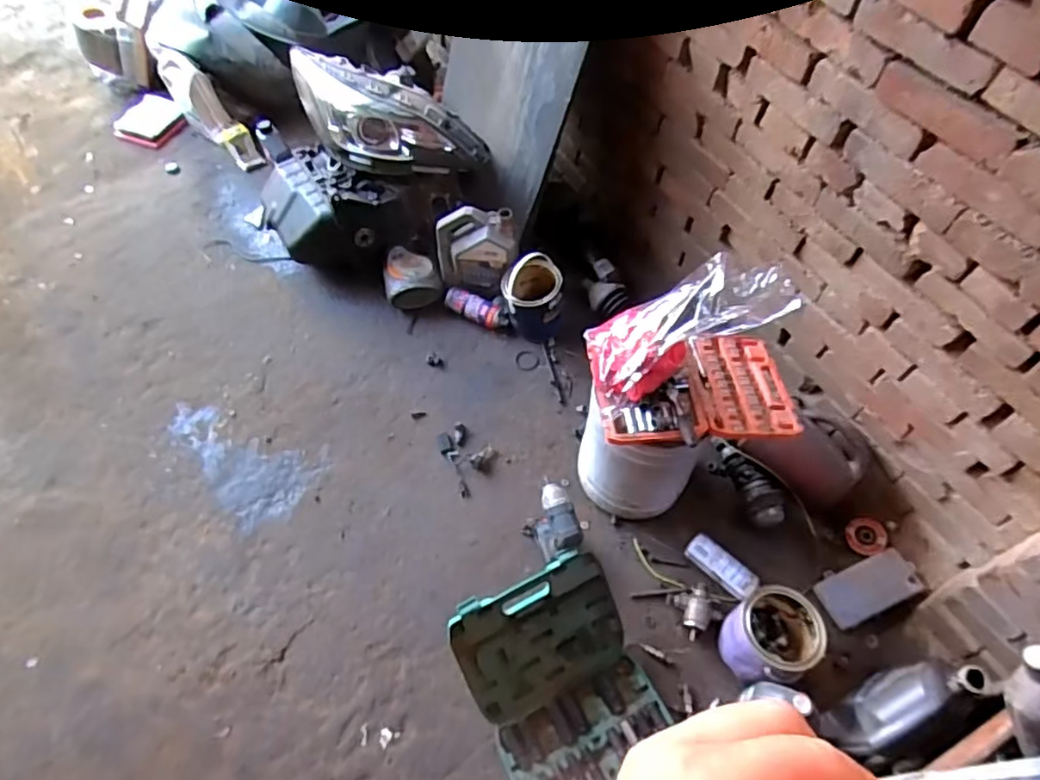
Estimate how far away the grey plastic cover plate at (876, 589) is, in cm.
136.0
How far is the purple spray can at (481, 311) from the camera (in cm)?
173.1
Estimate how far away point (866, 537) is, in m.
1.428
